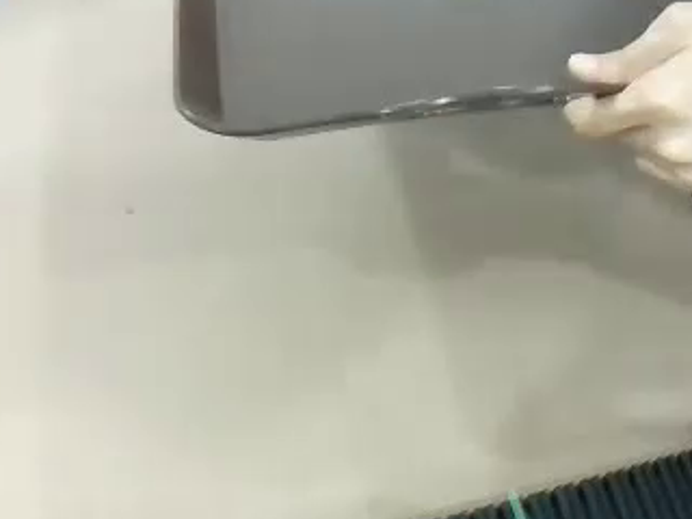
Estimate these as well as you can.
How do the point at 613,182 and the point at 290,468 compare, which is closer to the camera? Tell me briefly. the point at 290,468
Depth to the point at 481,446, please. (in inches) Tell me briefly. About 17.6 inches.
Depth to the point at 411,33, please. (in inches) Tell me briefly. 16.0 inches from the camera.
